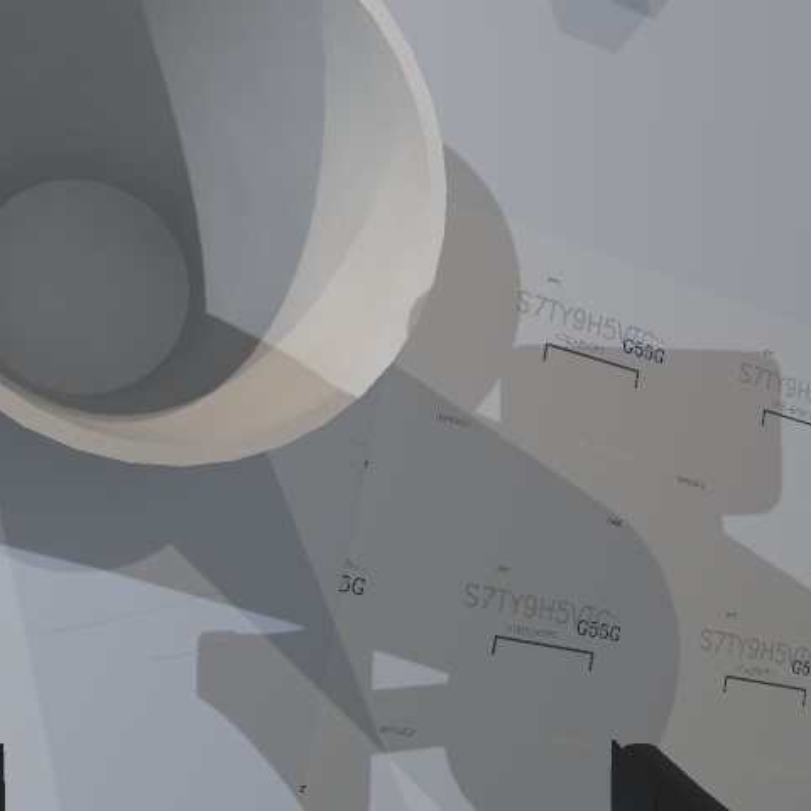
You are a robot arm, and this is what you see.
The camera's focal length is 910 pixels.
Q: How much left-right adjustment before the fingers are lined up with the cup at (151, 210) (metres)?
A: About 0.041 m left, I think.
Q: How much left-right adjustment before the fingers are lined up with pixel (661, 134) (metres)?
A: About 0.120 m right, I think.
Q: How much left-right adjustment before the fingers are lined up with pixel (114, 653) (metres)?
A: About 0.050 m left, I think.
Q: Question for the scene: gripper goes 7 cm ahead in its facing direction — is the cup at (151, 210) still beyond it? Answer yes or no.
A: yes
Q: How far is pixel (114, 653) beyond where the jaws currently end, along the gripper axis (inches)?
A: Around 3.6 in to go.
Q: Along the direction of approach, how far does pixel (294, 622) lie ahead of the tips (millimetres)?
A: 110 mm forward.
